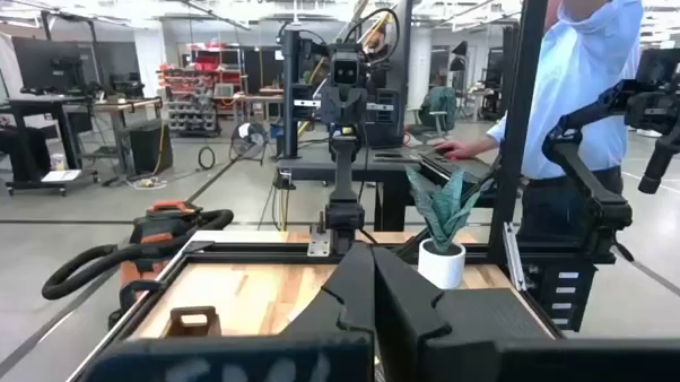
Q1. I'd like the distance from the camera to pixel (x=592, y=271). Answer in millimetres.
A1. around 721 millimetres

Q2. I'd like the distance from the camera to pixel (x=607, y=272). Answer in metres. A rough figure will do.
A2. around 2.13 metres

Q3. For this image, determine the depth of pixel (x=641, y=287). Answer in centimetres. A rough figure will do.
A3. around 201 centimetres

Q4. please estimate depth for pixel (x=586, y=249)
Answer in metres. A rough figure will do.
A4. around 0.72 metres

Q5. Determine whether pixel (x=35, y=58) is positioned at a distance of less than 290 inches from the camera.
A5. yes

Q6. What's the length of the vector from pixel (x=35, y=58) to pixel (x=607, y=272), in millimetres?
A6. around 4637 millimetres

